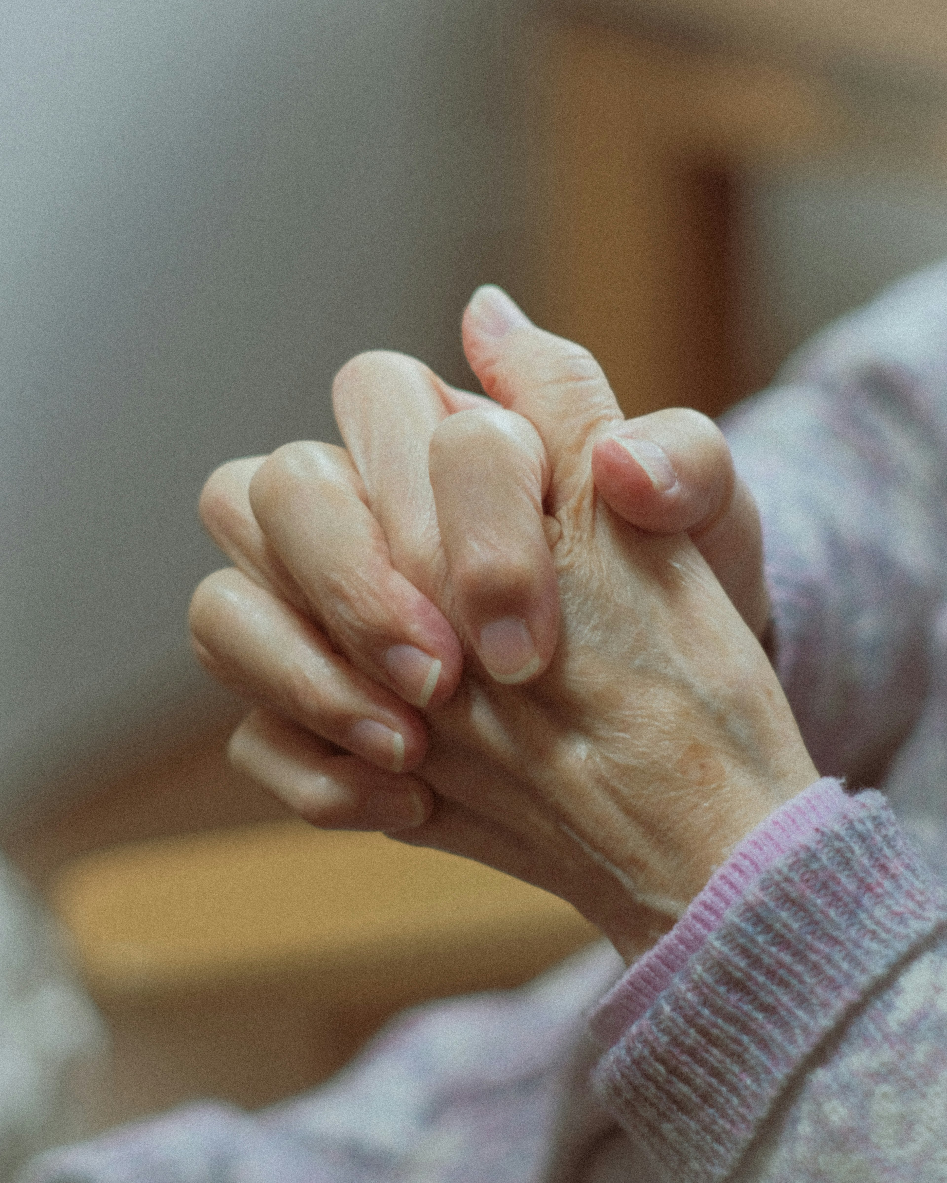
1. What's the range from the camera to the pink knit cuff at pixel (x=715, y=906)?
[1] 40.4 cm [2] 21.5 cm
1
